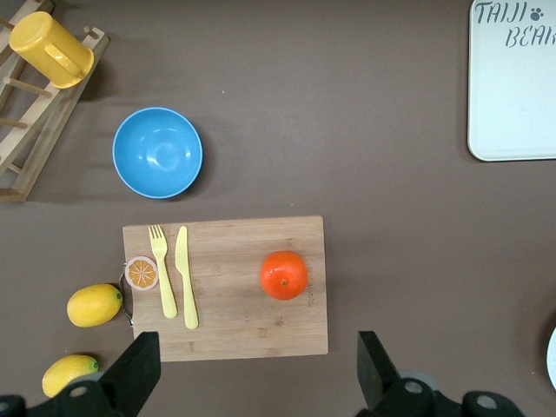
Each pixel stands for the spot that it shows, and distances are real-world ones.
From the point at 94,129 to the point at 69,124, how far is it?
4.1 centimetres

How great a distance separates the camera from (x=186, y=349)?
0.570 meters

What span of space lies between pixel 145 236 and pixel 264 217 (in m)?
0.197

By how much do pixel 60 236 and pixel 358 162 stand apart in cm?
51.4

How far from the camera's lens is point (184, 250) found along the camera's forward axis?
55.0 centimetres

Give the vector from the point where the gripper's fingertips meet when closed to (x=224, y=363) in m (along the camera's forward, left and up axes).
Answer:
(0.420, 0.087, -0.201)

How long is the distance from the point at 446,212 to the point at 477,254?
90 millimetres

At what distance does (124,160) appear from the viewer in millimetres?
511

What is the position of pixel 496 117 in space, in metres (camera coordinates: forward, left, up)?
(0.541, -0.350, 0.153)

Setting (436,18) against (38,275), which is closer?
(436,18)

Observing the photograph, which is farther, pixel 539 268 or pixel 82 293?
pixel 539 268

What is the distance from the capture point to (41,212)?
560 mm

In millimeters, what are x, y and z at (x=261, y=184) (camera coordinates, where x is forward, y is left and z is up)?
(555, 31, 45)

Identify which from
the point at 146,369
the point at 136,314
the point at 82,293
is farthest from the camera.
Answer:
the point at 136,314

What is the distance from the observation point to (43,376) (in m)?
0.588

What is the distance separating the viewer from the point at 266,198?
1.827ft

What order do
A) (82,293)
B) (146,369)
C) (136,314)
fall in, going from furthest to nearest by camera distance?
1. (136,314)
2. (82,293)
3. (146,369)

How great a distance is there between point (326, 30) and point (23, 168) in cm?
53.1

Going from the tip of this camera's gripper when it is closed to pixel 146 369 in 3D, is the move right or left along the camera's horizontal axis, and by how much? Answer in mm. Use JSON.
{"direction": "left", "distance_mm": 44}

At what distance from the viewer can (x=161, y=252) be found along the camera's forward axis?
0.547 metres

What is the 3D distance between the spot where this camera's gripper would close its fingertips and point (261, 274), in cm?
34.9

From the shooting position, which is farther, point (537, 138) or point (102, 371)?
point (102, 371)

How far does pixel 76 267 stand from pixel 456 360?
0.674 metres

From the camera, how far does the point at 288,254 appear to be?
517 millimetres

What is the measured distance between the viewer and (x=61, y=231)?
1.848 ft

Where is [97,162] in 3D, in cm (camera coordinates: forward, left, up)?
(55.2, 30.2, 8.1)

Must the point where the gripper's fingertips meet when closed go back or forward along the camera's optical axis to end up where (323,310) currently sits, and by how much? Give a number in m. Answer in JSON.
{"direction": "forward", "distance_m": 0.395}
